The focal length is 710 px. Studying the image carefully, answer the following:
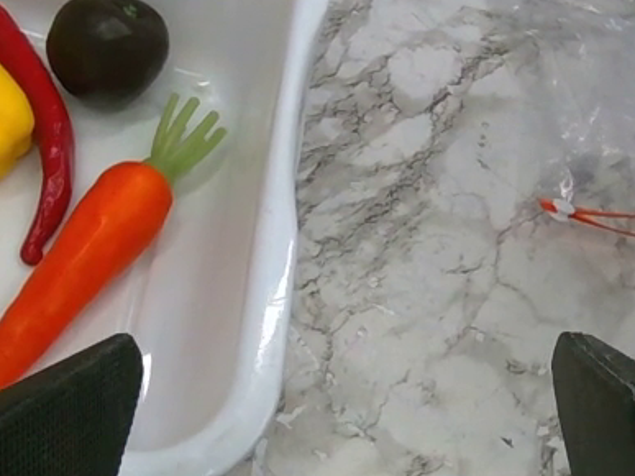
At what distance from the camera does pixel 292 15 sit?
12.36 inches

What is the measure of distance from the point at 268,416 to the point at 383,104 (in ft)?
1.034

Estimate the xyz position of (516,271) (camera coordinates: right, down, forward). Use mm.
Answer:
(132, 22, 461)

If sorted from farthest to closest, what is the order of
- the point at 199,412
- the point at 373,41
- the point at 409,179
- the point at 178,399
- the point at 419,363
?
the point at 373,41 > the point at 409,179 > the point at 419,363 > the point at 178,399 > the point at 199,412

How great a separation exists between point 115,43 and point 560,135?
1.064ft

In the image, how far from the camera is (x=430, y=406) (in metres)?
0.401

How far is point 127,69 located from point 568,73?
0.353m

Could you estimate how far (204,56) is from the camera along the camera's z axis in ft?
1.469

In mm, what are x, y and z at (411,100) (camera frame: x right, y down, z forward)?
(68, -97, 506)

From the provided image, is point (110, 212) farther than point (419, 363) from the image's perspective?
No

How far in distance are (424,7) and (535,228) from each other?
200 millimetres

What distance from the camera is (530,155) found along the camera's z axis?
513 millimetres

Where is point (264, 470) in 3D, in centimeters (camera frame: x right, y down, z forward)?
(-2.6, 11.9, 36.3)

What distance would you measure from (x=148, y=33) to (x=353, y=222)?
6.29 inches

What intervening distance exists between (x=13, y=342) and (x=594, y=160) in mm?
413

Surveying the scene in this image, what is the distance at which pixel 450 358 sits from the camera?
1.374ft

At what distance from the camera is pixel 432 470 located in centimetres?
38.4

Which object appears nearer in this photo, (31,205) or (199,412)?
(199,412)

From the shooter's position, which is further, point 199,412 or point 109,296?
point 109,296

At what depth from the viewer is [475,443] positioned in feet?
1.303

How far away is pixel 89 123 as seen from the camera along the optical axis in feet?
1.392

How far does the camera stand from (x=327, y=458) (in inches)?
14.67

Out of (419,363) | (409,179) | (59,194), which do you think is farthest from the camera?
(409,179)
